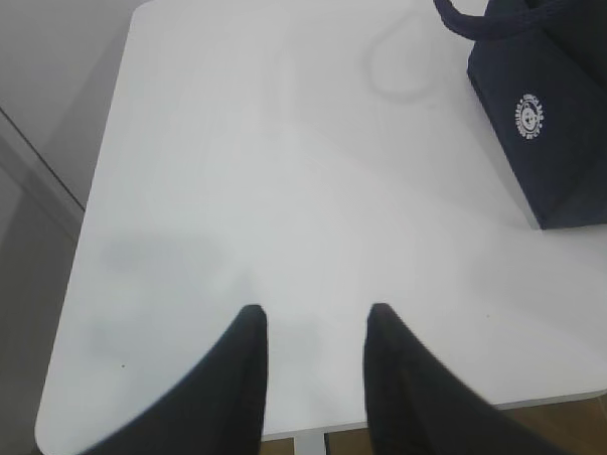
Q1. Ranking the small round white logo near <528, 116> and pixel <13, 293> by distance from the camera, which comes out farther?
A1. pixel <13, 293>

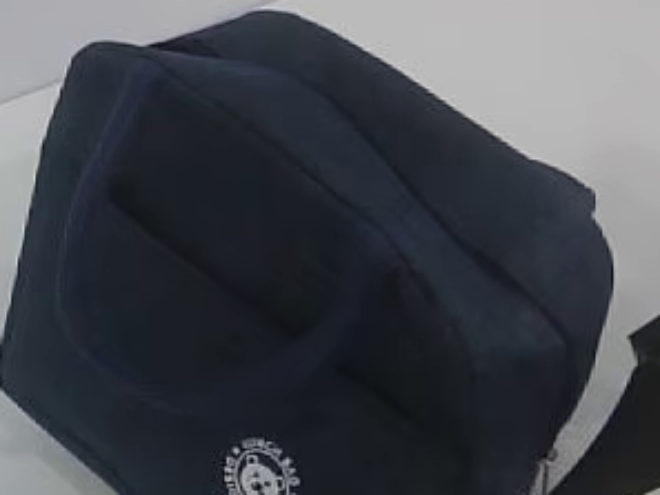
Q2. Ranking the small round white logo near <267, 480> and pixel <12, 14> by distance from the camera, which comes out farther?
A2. pixel <12, 14>

